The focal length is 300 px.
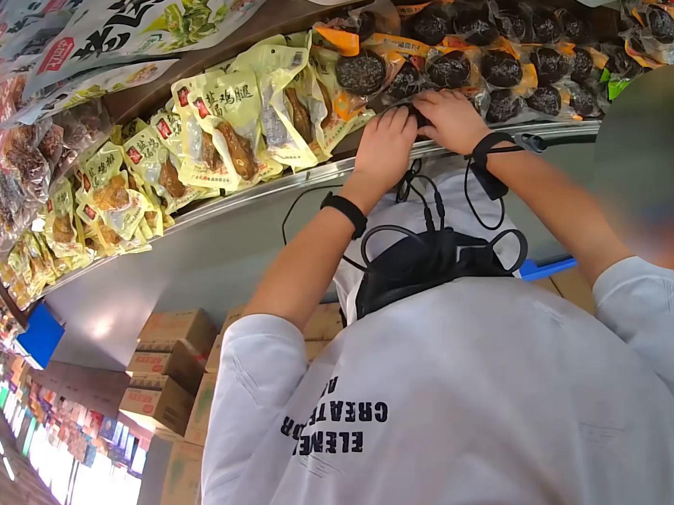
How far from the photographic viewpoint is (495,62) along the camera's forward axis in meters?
0.38

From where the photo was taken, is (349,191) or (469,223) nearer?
(349,191)

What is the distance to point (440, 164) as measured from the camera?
0.67 meters

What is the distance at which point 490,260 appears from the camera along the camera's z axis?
0.33 m

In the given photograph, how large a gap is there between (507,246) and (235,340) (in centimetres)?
46.0

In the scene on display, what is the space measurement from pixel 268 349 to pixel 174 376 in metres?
1.58

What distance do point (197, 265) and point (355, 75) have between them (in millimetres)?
1809

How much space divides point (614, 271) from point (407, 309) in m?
0.20

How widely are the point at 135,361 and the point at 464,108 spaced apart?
223.7cm

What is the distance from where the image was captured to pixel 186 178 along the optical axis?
487 mm

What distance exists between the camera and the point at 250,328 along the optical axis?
0.931 feet

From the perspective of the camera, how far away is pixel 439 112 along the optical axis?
0.39 metres

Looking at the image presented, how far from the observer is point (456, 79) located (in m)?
0.42

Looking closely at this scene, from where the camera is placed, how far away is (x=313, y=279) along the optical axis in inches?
13.14

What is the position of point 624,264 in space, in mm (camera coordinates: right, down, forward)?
(245, 10, 161)

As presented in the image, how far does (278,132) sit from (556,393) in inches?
18.73

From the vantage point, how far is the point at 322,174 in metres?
0.54

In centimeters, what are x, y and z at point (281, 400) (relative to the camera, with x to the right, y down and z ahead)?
(-5.1, 12.7, 22.8)

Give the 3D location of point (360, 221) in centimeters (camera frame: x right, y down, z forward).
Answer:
(3.2, -4.2, 40.5)
